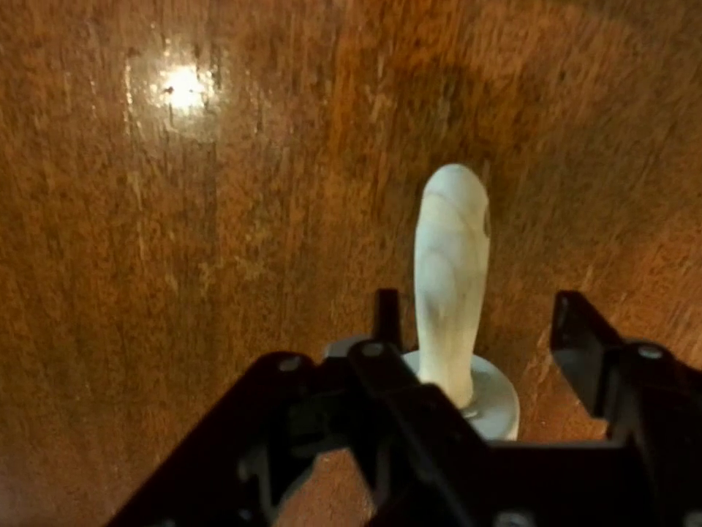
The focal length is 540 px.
What's the z-distance of the spot at pixel column 217, row 159 from the camera? Answer: The camera is 18.4 cm from the spot at pixel column 217, row 159.
Tell me how far into the scene the spot at pixel column 33, row 337 sits, measured from the camera. Answer: Depth: 22.6 cm.
Give an estimate of the distance between the spot at pixel column 379, row 197 and the spot at pixel column 151, row 115. Answer: Somewhere around 7.9 cm.
Tell me which of the spot at pixel column 151, row 115 and the spot at pixel column 252, row 310 sits nearer to the lens. Answer: The spot at pixel column 151, row 115 is in front.
